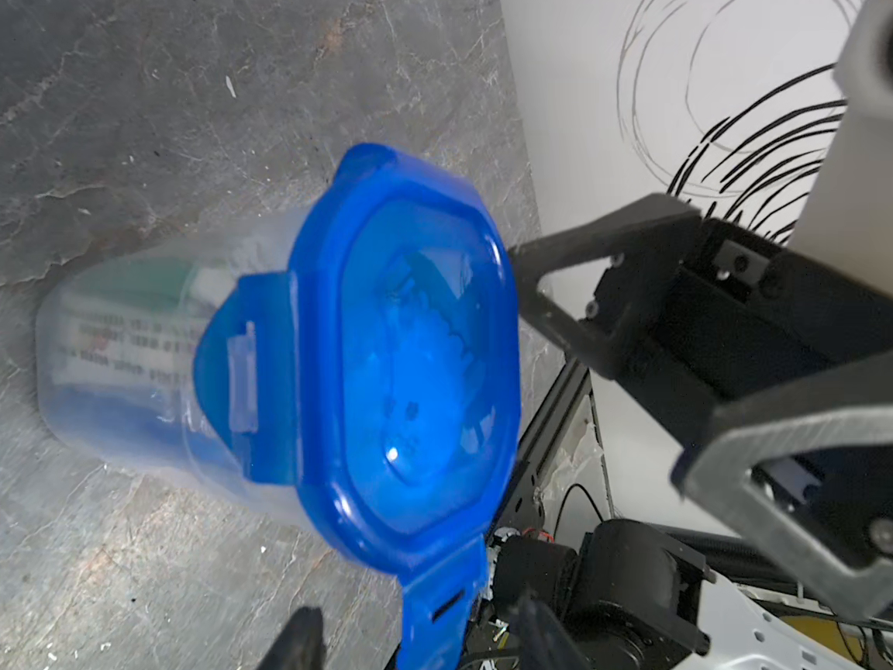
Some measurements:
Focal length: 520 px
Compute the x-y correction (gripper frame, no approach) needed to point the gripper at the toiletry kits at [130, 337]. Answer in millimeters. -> left 78 mm and up 22 mm
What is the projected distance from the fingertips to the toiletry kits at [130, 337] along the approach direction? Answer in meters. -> 0.063 m
